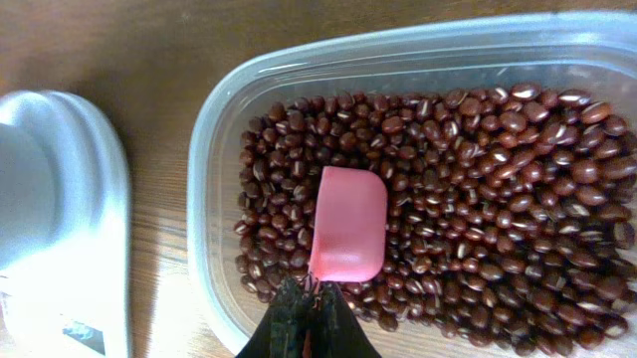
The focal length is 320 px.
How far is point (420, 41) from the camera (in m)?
0.09
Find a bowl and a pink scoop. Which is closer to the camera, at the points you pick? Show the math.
Bowl: at (564, 50), depth ≈ 8.2 cm
Pink scoop: at (361, 242), depth ≈ 11.1 cm
Compare the depths: 8.2 < 11.1
Answer: bowl
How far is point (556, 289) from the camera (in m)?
0.11
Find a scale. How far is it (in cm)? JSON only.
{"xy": [65, 274], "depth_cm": 24.9}
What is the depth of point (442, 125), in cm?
11.7
